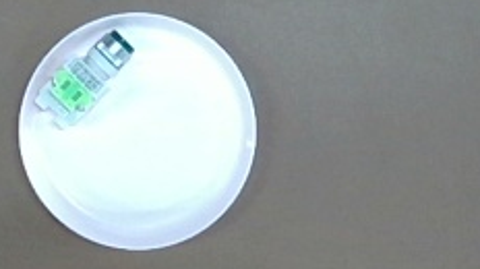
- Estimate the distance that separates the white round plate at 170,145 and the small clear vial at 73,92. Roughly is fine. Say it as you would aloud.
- Nine centimetres
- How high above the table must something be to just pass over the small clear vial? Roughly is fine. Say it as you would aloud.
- Three centimetres
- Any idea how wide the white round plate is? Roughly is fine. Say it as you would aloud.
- Eighteen centimetres
